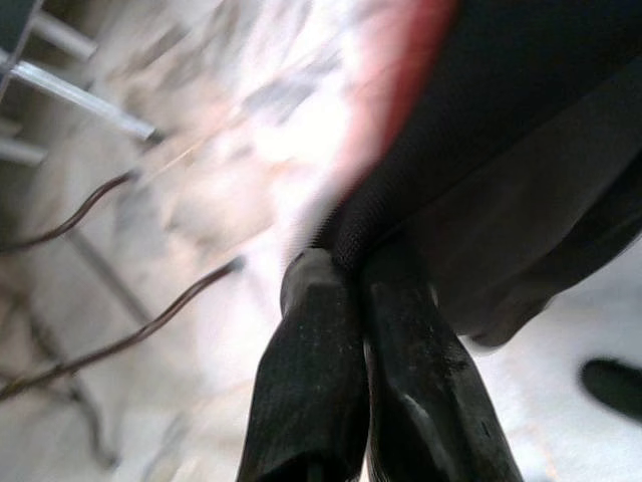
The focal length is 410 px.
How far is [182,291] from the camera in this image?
0.951 meters

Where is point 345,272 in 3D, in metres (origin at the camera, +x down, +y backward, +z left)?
(0.006, -0.078, -0.003)

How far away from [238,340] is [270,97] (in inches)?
21.35

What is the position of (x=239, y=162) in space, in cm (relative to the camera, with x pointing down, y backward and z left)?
(-18.4, -93.4, 20.2)

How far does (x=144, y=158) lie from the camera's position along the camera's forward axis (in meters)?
1.097

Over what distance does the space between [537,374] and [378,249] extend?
2.065 ft

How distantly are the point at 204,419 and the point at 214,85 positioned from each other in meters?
0.781

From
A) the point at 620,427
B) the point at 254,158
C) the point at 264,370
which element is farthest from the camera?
the point at 254,158

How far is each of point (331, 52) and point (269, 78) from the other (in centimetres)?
15.9

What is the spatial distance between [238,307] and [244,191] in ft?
0.846

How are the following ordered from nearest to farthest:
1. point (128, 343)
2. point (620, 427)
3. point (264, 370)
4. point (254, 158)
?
point (264, 370), point (620, 427), point (128, 343), point (254, 158)

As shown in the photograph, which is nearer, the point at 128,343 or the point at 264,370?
the point at 264,370

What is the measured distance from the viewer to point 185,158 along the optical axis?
101.8cm

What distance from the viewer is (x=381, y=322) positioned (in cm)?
6.5

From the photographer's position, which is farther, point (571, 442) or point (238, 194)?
point (238, 194)

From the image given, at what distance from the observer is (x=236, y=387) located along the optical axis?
0.841m

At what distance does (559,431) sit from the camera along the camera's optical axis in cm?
57.3

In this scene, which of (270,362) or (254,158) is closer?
(270,362)

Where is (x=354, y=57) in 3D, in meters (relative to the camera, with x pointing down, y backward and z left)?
(-0.383, -0.843, -0.056)

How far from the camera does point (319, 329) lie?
0.063 metres

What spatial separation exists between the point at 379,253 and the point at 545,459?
0.652 meters

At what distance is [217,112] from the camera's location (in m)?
0.993

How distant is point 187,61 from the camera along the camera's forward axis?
107.4 cm
